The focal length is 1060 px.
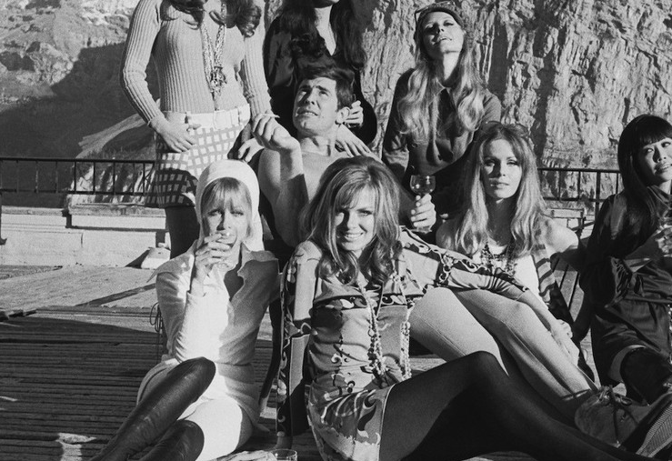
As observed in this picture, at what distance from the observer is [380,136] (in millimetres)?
5249

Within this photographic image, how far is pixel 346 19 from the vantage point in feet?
16.5

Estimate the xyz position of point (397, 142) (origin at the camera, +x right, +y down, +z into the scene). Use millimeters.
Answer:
(279, -398, 4756)

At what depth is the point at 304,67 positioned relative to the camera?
177 inches

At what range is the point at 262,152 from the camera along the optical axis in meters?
4.30

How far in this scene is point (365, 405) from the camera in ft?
11.3

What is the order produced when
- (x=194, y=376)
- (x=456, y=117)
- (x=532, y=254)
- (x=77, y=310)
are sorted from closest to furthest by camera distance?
1. (x=194, y=376)
2. (x=532, y=254)
3. (x=456, y=117)
4. (x=77, y=310)

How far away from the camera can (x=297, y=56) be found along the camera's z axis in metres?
4.96

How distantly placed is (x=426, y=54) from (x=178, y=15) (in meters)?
1.10

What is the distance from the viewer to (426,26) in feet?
15.3

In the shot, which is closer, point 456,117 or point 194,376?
point 194,376

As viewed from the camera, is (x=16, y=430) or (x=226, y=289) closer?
(x=226, y=289)

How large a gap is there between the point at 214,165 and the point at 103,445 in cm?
112

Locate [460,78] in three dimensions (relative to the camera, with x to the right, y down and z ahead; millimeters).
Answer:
(557, -680, 4704)

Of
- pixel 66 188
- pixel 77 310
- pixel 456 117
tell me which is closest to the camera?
pixel 456 117

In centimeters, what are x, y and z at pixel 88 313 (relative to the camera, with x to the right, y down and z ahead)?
(-178, 59, 782)

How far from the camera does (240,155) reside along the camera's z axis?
14.1 feet

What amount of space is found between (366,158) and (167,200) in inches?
46.3

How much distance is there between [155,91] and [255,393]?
1.70m

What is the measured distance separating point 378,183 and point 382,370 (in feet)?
2.02

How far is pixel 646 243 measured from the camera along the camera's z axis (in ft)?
12.5

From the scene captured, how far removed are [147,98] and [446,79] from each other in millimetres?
1314

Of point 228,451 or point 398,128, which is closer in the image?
point 228,451
